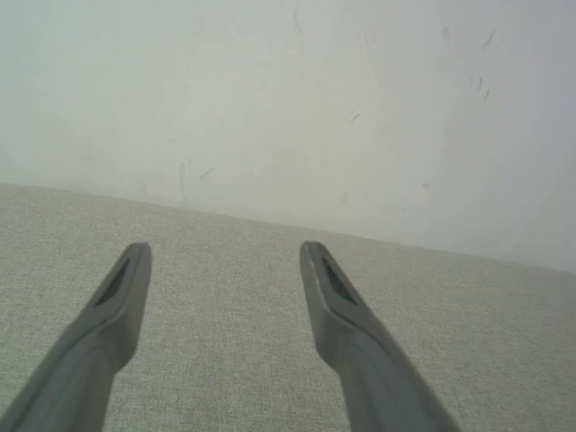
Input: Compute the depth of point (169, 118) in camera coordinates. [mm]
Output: 544 mm.
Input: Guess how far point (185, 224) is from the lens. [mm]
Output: 413 mm.
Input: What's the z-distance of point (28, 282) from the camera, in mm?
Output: 272 mm.
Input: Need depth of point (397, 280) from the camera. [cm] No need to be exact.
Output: 41 cm.
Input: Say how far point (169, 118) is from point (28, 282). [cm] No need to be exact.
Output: 34 cm.
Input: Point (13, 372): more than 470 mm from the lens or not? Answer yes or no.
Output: No.
